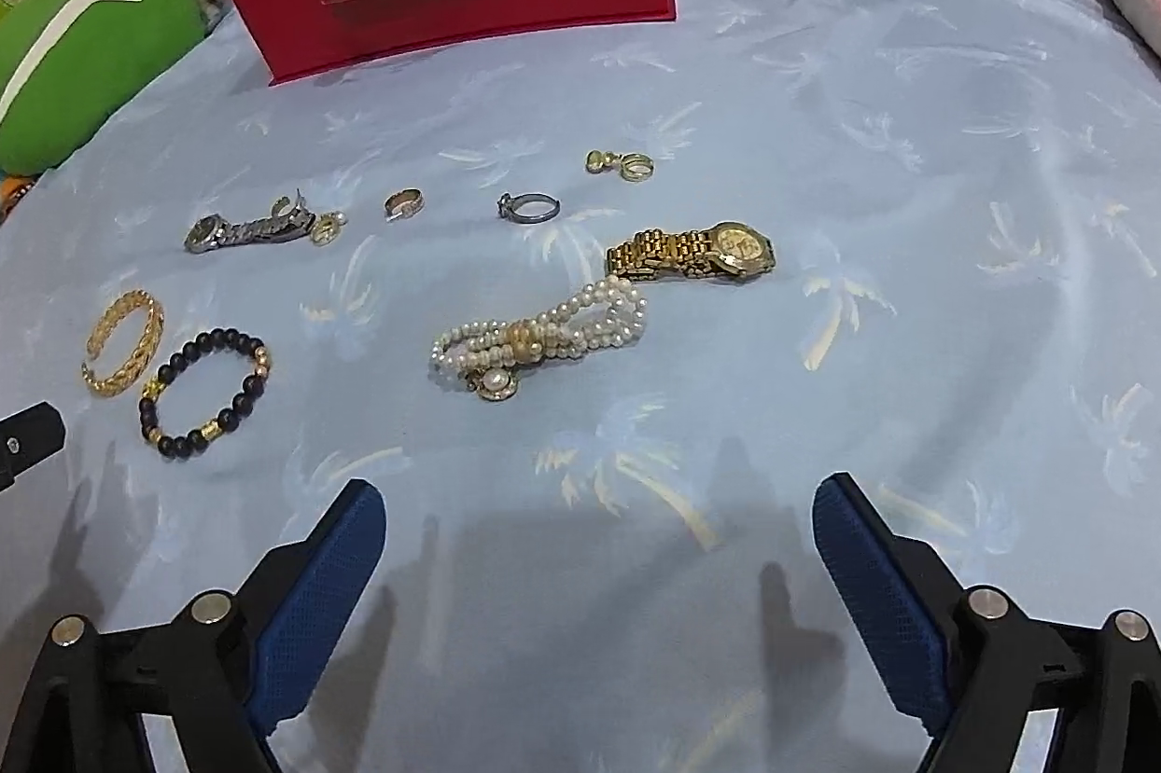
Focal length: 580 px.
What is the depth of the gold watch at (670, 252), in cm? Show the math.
Physical size ≈ 5.9 cm
Opposite edges: (607, 252), (774, 252)
Apparent size = 774 - 607 = 167 px
Distance = focal length * physical size / apparent size = 580 * 5.9 / 167 = 20.5 cm
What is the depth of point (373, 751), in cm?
11.0
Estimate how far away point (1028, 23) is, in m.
0.347
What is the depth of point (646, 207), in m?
0.221
